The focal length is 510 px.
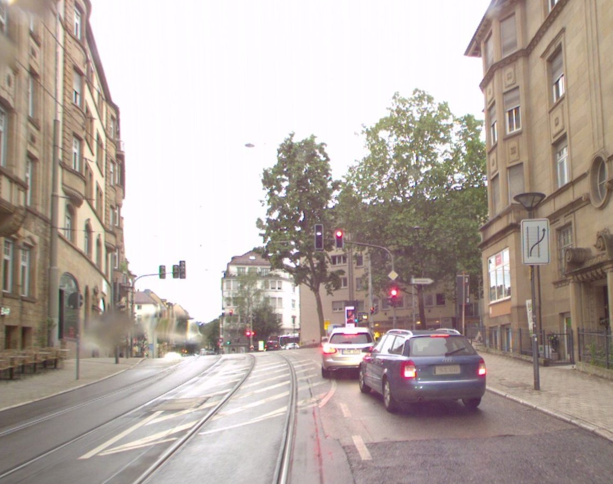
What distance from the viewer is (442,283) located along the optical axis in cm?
5872

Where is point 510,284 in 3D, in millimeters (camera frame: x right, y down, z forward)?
(8554, 1744, 20336)

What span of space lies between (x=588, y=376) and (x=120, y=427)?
35.0 feet

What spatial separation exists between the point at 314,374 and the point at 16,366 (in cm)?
936

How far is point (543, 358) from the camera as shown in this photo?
15812 mm

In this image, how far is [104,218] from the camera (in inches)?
1533

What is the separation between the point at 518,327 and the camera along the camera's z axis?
1940cm

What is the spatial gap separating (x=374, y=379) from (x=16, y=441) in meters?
5.91

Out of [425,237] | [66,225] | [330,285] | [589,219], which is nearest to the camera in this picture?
[589,219]

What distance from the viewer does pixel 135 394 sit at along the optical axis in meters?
13.3

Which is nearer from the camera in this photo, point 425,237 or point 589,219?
point 589,219

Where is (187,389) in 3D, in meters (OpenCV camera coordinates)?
(-2.99, 3.84, 13.55)

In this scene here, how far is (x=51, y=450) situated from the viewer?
701 cm

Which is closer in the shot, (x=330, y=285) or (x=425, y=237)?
(x=425, y=237)

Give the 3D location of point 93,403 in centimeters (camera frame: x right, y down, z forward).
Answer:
(-455, 356, 1170)

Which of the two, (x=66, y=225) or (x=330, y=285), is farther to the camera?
(x=330, y=285)

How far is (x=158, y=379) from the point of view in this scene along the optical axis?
17221mm

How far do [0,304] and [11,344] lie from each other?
186cm

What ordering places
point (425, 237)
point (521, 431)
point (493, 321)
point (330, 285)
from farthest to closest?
point (330, 285) > point (425, 237) > point (493, 321) > point (521, 431)

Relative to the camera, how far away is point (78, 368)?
22.0 metres

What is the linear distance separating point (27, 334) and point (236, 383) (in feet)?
38.3

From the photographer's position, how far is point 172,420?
8.84 meters

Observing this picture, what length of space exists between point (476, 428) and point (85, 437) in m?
5.78
